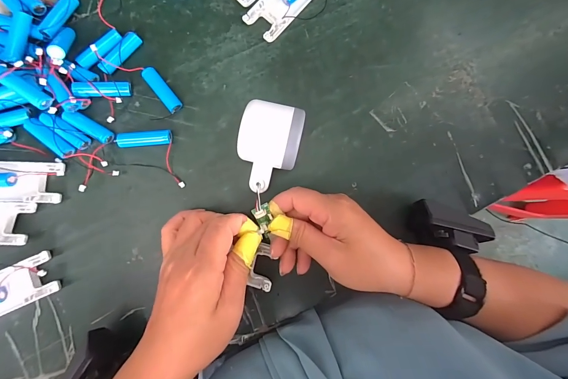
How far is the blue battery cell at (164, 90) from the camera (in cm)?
30.0
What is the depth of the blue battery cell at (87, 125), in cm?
28.9
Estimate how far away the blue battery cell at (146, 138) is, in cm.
29.3
